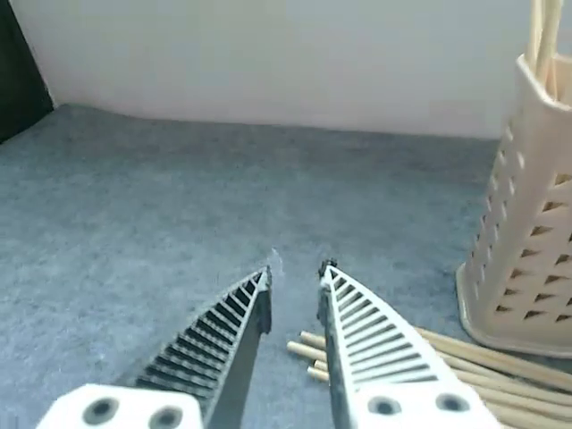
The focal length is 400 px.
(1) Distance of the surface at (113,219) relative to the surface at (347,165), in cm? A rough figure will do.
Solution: roughly 24 cm
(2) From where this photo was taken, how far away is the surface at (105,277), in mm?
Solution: That's 319 mm.
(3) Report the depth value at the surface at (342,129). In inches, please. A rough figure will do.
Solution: It's about 19 in away.
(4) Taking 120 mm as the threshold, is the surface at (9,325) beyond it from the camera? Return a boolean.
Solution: true
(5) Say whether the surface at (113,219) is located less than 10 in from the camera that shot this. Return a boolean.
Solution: false
